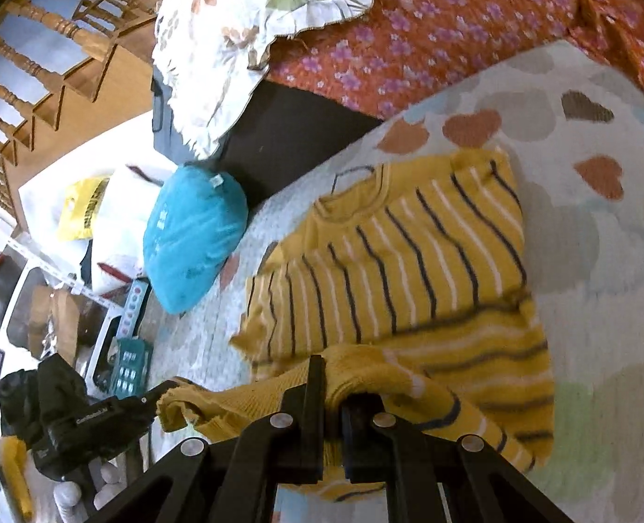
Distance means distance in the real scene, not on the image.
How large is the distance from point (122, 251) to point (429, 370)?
90.4 centimetres

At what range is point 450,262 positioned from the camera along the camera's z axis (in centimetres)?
24.3

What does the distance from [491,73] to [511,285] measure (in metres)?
0.372

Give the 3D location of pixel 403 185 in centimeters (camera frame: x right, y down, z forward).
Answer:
(10.1, -9.6, 34.2)

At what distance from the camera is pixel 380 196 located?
362 mm

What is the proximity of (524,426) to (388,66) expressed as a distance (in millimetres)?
518

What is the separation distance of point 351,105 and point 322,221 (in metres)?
0.241

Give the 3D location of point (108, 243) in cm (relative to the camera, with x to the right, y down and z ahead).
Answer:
(-66.8, -7.5, 71.8)

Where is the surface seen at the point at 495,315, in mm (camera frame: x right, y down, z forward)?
(140, 41, 198)

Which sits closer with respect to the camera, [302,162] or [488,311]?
[488,311]

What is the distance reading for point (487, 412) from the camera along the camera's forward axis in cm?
16.7

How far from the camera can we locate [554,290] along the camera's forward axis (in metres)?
0.184

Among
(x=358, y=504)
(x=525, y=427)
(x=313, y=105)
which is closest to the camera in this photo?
(x=525, y=427)

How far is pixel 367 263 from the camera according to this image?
0.318 meters

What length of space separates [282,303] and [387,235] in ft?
0.544

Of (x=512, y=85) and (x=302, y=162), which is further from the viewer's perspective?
(x=302, y=162)

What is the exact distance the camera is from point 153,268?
0.654 metres

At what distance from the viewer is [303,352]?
31.7cm

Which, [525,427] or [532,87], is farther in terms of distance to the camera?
[532,87]

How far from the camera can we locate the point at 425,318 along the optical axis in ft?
0.793

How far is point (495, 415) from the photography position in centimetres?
16.1

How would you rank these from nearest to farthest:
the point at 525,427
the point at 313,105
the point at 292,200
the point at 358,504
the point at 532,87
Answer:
the point at 525,427, the point at 358,504, the point at 532,87, the point at 313,105, the point at 292,200

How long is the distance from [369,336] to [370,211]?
0.165 meters
